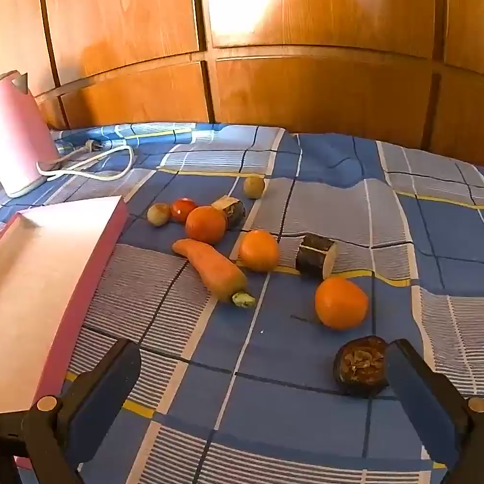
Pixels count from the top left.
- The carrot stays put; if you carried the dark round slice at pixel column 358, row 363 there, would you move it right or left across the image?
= left
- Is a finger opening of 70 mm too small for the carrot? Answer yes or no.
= no
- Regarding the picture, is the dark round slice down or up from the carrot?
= down
